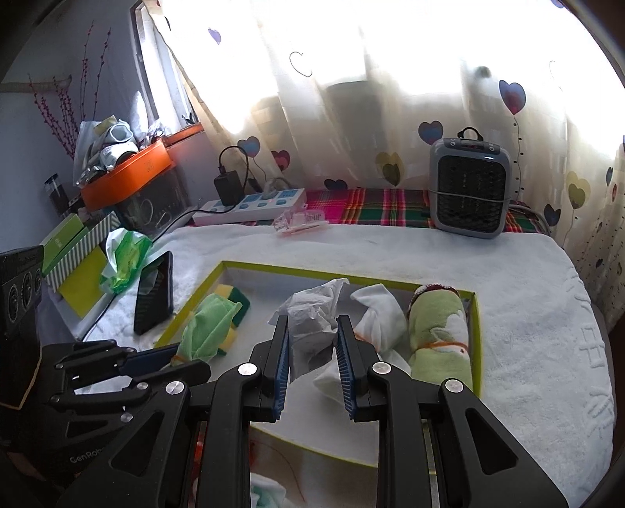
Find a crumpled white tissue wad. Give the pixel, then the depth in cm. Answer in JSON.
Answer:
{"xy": [312, 317], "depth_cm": 10.6}

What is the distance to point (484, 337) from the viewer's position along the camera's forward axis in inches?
6.60

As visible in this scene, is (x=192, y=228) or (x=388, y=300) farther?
(x=192, y=228)

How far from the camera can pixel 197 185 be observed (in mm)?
590

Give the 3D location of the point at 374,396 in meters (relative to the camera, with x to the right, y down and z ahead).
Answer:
(0.021, 0.044, 0.068)

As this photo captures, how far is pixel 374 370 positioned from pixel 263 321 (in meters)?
0.179

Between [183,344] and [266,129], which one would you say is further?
[266,129]

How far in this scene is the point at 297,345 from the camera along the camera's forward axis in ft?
0.345

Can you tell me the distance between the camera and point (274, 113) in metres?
0.415

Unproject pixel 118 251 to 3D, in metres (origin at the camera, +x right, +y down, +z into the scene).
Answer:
(-0.386, -0.022, 0.368)

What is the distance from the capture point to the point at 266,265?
256 mm

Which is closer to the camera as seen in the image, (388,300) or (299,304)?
(299,304)

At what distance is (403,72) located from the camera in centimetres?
27.2

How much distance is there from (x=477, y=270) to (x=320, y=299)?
0.712 ft

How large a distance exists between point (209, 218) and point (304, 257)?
276mm

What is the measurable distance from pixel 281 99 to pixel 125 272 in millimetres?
432

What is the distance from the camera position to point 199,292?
0.819ft

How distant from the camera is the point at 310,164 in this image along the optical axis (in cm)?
44.7
